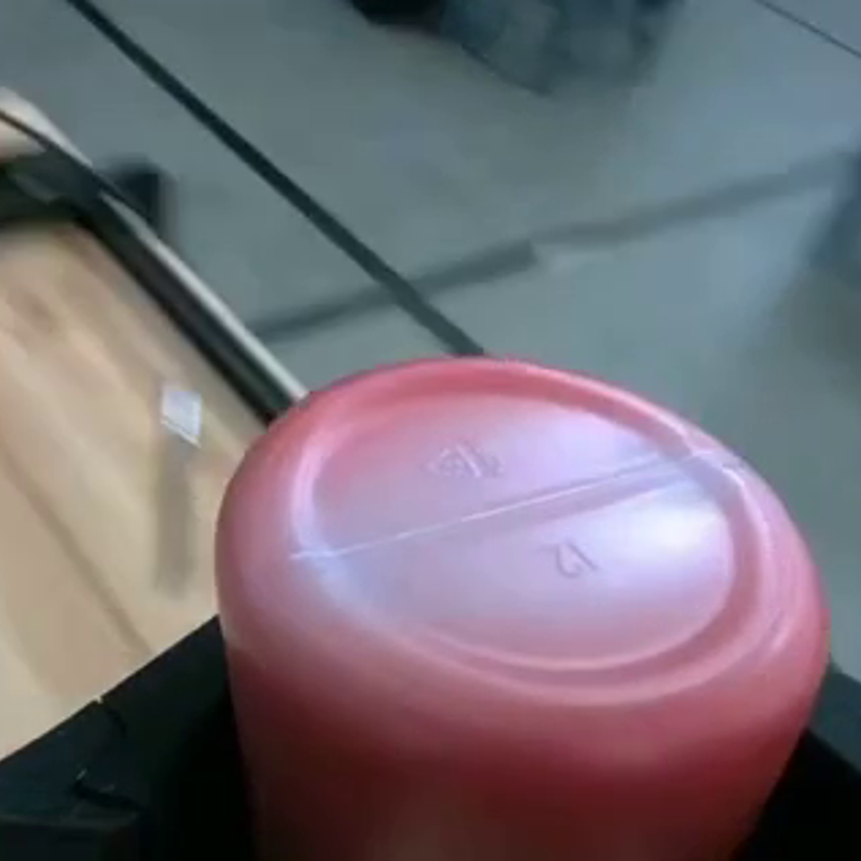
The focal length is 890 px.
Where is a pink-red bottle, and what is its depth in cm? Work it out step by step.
Location: (520, 585)
Edge pixels: (232, 668), (821, 668)
Size in the image = 821 - 232 = 589 px
Actual size: about 4.3 cm
Distance = focal length * actual size / size in the image = 890 * 4.3 / 589 = 6.5 cm
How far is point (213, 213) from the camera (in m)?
2.14
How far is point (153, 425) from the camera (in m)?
0.51
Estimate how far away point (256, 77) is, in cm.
267.4
